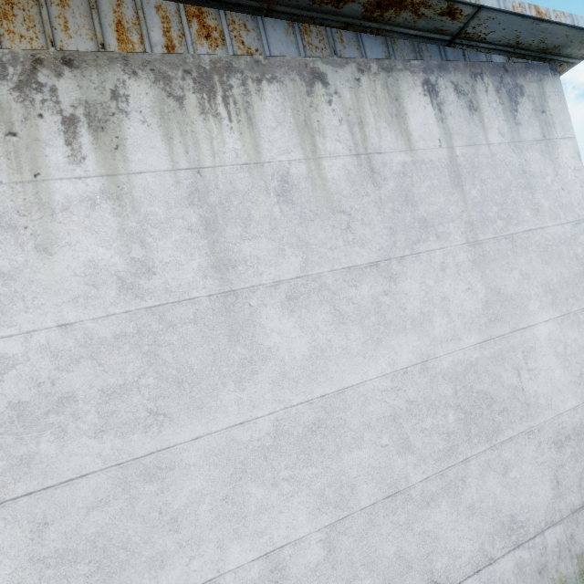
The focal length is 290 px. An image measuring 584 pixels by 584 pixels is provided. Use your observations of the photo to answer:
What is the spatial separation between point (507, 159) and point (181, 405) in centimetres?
561

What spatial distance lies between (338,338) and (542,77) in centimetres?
563

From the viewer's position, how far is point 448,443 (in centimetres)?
368

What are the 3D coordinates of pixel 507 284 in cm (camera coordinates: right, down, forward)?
(310, -11, 420)

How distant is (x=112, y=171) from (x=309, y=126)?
2.27 m

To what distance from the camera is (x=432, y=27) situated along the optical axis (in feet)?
13.1

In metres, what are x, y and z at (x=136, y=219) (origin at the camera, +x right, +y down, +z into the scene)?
(-1.57, -0.73, 2.95)

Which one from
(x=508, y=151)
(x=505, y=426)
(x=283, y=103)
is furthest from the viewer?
(x=508, y=151)

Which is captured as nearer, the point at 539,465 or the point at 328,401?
the point at 328,401

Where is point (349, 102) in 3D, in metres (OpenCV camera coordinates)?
(0.74, -2.44, 3.77)

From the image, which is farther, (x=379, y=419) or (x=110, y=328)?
(x=379, y=419)

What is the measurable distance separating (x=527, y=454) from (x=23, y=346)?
6053mm

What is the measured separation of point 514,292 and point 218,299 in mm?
4141

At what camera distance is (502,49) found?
4.50 metres

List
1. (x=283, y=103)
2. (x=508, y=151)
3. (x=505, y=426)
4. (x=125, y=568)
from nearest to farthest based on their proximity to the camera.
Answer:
(x=125, y=568) < (x=283, y=103) < (x=505, y=426) < (x=508, y=151)

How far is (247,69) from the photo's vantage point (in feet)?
11.3

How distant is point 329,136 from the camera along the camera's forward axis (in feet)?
12.0

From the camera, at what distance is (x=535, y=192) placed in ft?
14.9

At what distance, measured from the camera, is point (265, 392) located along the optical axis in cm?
313

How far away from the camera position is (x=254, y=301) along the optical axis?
3191 mm

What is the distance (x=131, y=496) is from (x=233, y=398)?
1228mm

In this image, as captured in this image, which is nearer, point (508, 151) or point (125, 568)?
point (125, 568)

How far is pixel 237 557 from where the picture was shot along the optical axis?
9.53ft
